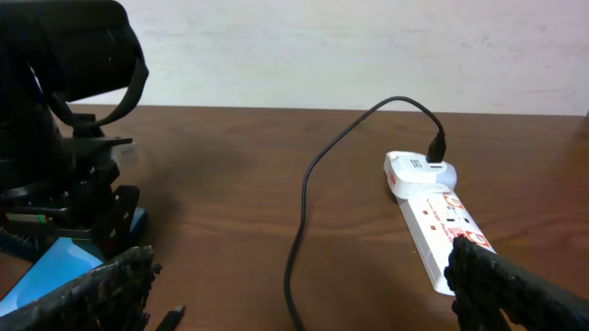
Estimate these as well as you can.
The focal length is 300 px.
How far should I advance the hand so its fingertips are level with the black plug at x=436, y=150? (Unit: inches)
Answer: About 9.1 in
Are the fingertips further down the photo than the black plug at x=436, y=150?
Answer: Yes
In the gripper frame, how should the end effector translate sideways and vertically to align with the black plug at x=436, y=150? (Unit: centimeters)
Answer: Right by 15.6 cm / down by 4.9 cm
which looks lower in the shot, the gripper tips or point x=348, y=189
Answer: The gripper tips
